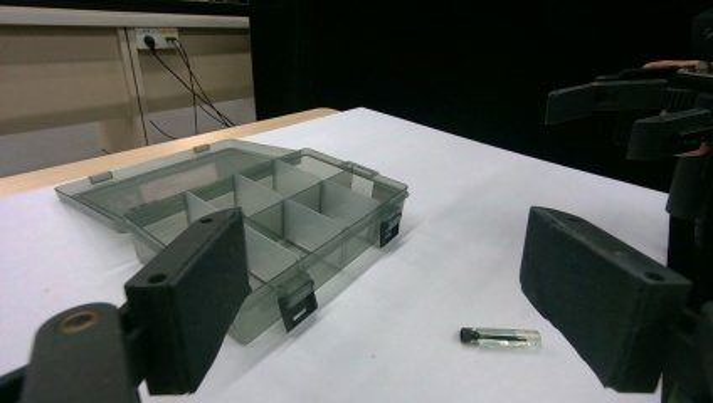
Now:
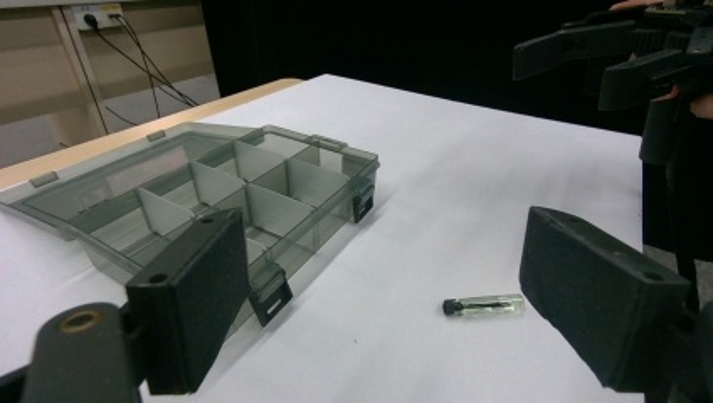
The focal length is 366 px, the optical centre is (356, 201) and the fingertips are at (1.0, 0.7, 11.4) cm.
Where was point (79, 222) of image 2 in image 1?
[133, 217]
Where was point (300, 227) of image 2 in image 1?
[328, 244]
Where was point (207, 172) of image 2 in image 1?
[249, 184]
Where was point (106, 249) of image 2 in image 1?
[155, 242]
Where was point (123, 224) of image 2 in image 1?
[171, 222]
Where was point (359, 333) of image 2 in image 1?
[377, 349]
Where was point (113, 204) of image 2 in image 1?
[162, 204]
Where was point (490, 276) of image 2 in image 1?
[508, 310]
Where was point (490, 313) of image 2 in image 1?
[506, 345]
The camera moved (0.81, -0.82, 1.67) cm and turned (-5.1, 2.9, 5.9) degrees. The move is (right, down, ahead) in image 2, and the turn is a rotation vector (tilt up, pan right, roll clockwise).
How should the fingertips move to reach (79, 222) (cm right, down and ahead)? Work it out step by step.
Same point in image 1: (133, 217)
Lens distortion: small
Without the rotation = (133, 217) rotated by (5.1, -2.9, -5.9) degrees = (109, 209)
Disparity in x = 109 - 79 = 30 px
Pixels from centre = 109 - 356 = -247 px
Depth = (focal length × move right - pixels from centre × move ahead) / disparity = (366 × 0.81 - (-247) × 1.67) / 30 = (296.46 - (-412.49)) / 30 = 708.95 / 30 = 23.6 cm
Right of the camera ≈ -18.1 cm
Down from the camera ≈ 1.4 cm
Offset = (right, down, depth) - fingertips = (-18.1, 1.4, 23.6) - (1.0, 0.7, 11.4) = (-19.1, 0.7, 12.2) cm
Between the fingers? no
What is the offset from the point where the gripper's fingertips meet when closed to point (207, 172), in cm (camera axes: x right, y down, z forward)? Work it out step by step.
Same point in image 1: (249, 184)
Lens distortion: small
Without the rotation = (249, 184) rotated by (5.1, -2.9, -5.9) degrees = (225, 163)
Disparity in x = 225 - 207 = 18 px
Pixels from centre = 225 - 356 = -131 px
Depth = (focal length × move right - pixels from centre × move ahead) / disparity = (366 × 0.81 - (-131) × 1.67) / 18 = (296.46 - (-218.77)) / 18 = 515.23 / 18 = 28.6 cm
Right of the camera = (x - centre x) × depth / focal length = (207 - 356) × 28.6 / 366 = -11.6 cm
Down from the camera = (y - centre y) × depth / focal length = (172 - 201) × 28.6 / 366 = -2.3 cm
Offset = (right, down, depth) - fingertips = (-11.6, -2.3, 28.6) - (1.0, 0.7, 11.4) = (-12.6, -3.0, 17.2) cm
Between the fingers? no
